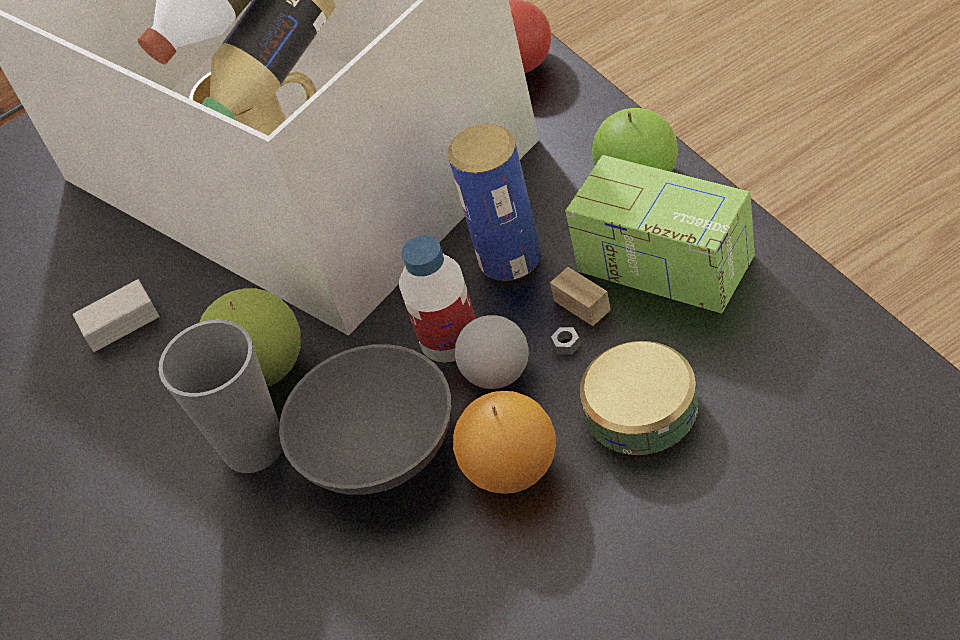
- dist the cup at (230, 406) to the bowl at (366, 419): 0.123 m
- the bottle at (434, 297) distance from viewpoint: 1.094 m
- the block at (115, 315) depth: 1.223 m
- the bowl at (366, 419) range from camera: 1.124 m
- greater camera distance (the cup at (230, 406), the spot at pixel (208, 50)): the spot at pixel (208, 50)
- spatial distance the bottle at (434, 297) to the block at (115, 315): 0.303 m
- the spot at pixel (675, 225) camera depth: 1.097 m
